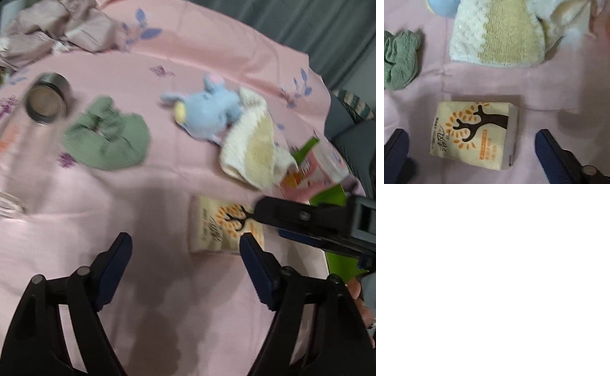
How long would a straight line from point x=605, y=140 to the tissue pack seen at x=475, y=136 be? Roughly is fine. Straight line: 10 cm.
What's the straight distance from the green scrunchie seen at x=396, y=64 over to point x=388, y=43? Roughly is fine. That's roughly 4 cm.
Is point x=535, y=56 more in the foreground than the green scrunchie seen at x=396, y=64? yes
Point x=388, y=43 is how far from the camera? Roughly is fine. Looks like 23 cm.
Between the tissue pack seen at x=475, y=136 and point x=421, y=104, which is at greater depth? Point x=421, y=104 is further away.
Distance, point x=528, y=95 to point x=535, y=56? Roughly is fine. approx 4 cm
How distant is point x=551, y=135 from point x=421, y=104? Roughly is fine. About 16 cm, straight-line.
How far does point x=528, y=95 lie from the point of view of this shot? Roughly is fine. About 16 cm from the camera.
